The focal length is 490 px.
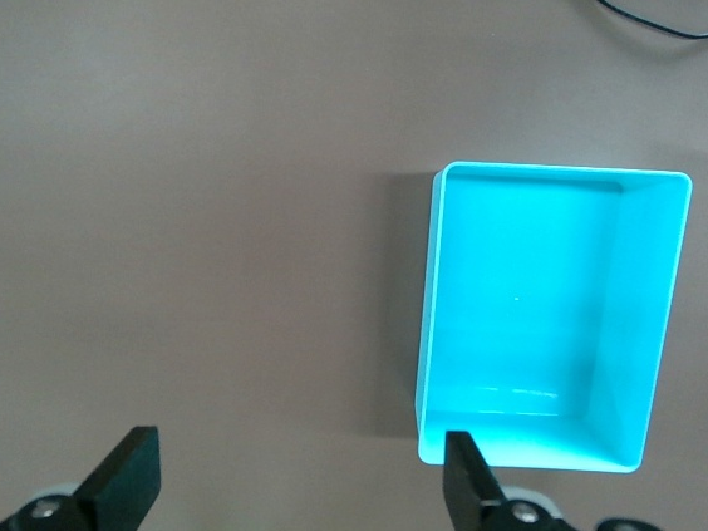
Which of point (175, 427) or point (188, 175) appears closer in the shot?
point (188, 175)

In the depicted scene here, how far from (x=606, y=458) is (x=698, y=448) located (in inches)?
7.33

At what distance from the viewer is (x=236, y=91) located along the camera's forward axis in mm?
549

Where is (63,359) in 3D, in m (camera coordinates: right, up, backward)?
(-0.372, -0.121, -0.607)

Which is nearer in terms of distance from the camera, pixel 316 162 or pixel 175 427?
pixel 316 162

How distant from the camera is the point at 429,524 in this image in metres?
0.660

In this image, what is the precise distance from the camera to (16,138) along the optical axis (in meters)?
0.554

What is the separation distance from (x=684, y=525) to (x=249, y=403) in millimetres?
604

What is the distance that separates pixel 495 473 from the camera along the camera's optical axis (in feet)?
2.119

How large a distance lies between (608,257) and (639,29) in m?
0.258

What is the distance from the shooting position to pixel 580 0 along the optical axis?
1.761 feet

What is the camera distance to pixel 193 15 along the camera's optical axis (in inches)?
20.96

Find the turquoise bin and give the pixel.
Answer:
(432, 323)

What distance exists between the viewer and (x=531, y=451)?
563mm

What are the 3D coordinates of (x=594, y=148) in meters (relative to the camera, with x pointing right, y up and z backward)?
(0.278, 0.135, -0.567)

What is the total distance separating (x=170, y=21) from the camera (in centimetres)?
53.3

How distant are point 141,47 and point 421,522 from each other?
0.693 m
